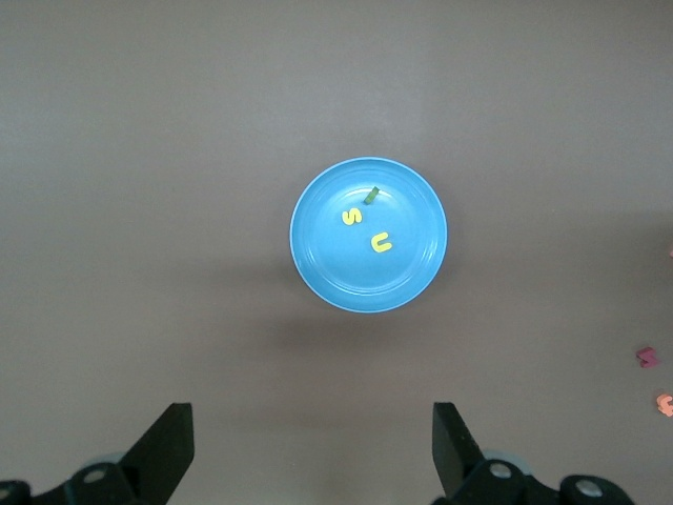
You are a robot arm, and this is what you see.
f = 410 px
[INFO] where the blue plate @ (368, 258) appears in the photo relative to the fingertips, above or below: above
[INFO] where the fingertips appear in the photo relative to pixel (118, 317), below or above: below
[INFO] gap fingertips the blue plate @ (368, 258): 15 inches
